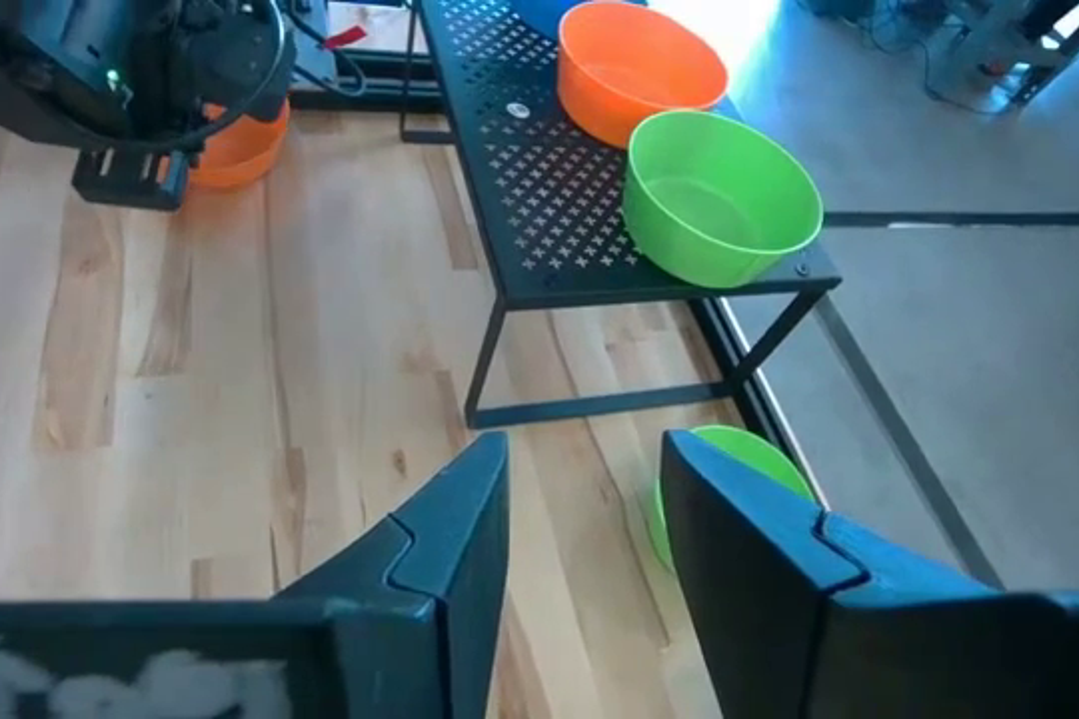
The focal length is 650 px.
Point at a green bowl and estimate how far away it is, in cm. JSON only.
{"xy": [722, 198], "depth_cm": 42.5}
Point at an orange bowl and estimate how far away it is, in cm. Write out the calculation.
Location: (642, 68)
Endpoints: (558, 74), (726, 74)
Size in the image = 726 − 558 = 168 px
Actual size ≈ 11.5 cm
Depth = focal length × actual size / size in the image = 650 × 11.5 / 168 = 44.5 cm
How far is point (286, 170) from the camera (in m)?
0.56
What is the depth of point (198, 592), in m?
0.36
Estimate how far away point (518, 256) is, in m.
0.36
